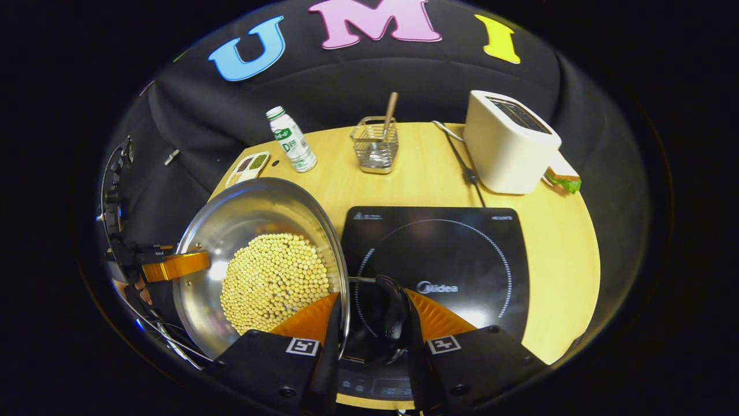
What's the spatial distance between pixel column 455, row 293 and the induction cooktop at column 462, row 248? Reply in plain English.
Roughly 2.7 inches.
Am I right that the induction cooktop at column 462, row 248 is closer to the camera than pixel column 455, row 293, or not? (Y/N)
N.
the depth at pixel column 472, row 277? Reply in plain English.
Maybe 7.8 inches.
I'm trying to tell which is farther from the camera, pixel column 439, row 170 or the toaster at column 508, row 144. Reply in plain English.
It's pixel column 439, row 170.
